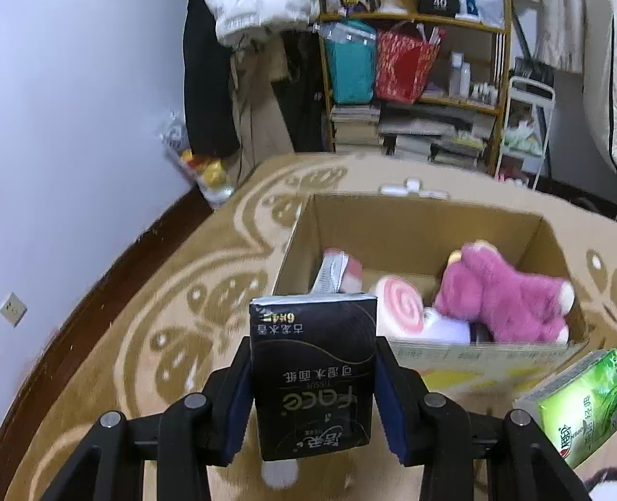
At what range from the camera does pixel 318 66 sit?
1.06 m

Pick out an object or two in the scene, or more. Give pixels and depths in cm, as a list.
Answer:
- magenta plush bear (506,298): 17.2 cm
- pink-and-white swirl plush (398,305): 23.4 cm
- cardboard box (419,224): 27.7 cm
- crinkled silver packet (331,274): 29.2 cm
- patterned beige carpet (185,320): 33.8 cm
- black tissue pack (314,372): 9.8 cm

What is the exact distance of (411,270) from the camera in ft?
1.07

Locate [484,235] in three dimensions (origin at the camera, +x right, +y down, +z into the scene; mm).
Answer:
(179, -18, 264)

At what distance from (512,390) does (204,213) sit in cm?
138.4

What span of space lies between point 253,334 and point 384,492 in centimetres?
20.3

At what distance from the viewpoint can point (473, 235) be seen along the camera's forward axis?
0.27m

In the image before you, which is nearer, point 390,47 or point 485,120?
point 390,47

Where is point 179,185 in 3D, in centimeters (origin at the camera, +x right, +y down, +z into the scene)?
(-58.0, -29.8, 122.4)

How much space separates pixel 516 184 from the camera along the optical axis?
1.01 m

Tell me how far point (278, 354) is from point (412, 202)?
0.21 metres

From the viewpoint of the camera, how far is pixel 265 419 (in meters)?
0.10

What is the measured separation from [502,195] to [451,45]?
2.906ft

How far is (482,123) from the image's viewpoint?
3.129 feet

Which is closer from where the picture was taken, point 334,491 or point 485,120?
point 334,491

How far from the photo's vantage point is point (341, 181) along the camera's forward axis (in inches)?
20.32

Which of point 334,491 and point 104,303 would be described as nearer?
point 334,491

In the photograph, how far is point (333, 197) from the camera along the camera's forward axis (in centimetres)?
27.8
